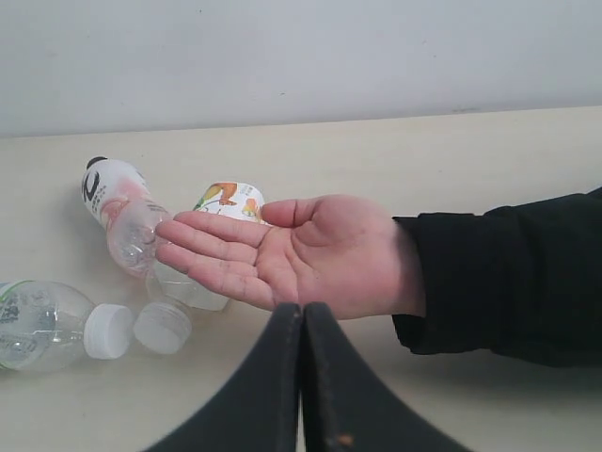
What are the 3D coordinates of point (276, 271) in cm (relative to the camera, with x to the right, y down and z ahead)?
(-1.3, 3.7, 26.7)

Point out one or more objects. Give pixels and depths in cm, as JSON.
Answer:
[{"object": "black cap", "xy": [95, 160], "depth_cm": 54.3}, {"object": "lime-green bottle", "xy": [42, 324], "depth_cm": 35.7}, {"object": "orange-green bottle", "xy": [229, 199], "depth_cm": 42.9}]

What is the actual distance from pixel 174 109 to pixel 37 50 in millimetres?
194

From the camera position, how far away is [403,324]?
0.909 feet

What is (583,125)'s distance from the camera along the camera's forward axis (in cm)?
57.9

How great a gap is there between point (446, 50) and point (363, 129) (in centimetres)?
14.2

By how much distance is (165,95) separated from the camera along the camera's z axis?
26.42 inches

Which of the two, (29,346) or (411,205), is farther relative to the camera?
(411,205)

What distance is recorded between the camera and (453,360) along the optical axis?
34.4 cm

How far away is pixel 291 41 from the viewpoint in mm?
601

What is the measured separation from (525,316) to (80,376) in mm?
326

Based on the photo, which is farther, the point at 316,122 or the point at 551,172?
the point at 316,122

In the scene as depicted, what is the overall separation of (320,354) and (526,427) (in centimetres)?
27.9

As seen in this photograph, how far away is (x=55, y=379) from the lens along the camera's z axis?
369 millimetres

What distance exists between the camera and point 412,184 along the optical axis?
1.713ft

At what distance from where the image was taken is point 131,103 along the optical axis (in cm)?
68.4

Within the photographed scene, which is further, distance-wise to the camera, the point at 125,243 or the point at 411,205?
the point at 411,205

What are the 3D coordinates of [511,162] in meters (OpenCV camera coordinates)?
(0.242, -0.052, 0.534)
